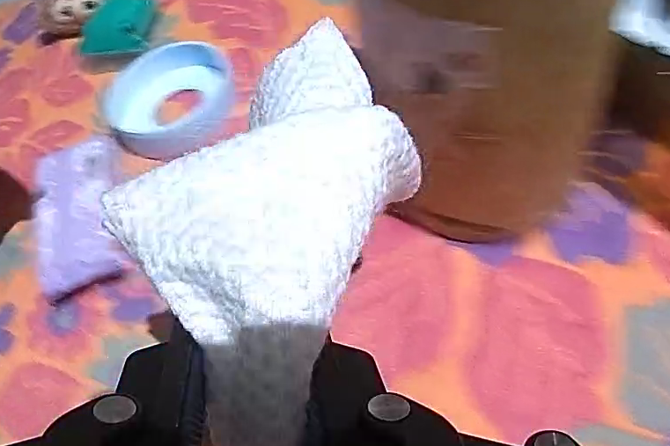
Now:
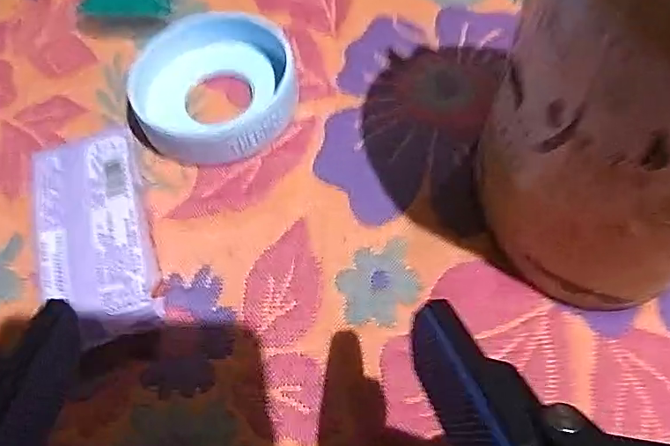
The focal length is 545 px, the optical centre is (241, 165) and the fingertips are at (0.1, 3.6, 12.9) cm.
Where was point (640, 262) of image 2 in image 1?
[486, 188]
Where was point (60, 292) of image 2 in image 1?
[53, 251]
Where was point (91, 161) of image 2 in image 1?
[77, 159]
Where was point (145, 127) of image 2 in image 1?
[122, 134]
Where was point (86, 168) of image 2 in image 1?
[73, 164]
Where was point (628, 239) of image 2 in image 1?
[458, 165]
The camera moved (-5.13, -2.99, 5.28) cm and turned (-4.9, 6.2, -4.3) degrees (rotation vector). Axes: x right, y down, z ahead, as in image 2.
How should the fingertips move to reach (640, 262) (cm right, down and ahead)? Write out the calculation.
Match in image 1: (486, 188)
Lens distortion: too large to triangulate
Estimated depth ≈ 12.2 cm
Right of the camera ≈ 11.3 cm
Down from the camera ≈ 2.7 cm
Offset = (right, down, depth) − fingertips = (11.3, 2.7, 12.2) − (0.1, 3.6, 12.9) = (11.2, -0.9, -0.7) cm
Is that point where the fingertips would close? no
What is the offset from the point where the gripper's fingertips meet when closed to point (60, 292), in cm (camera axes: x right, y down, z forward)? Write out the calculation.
Match in image 1: (53, 251)
Lens distortion: small
Without the rotation = (53, 251) rotated by (4.9, -6.2, 4.3) degrees = (-18, 189)
Disparity in y = 189 − 292 = -103 px
Pixels from centre = 189 − 165 = 24 px
Depth = (focal length × move down − pixels from centre × move ahead) / disparity = (545 × (-2.99) − 24 × 5.28) / (-103) = (-1629.55 − 126.72) / (-103) = -1756.27 / (-103) = 17.1 cm
Right of the camera ≈ -6.0 cm
Down from the camera ≈ 4.2 cm
Offset = (right, down, depth) − fingertips = (-6.0, 4.2, 17.1) − (0.1, 3.6, 12.9) = (-6.1, 0.6, 4.2) cm
Is that point where the fingertips would close? no
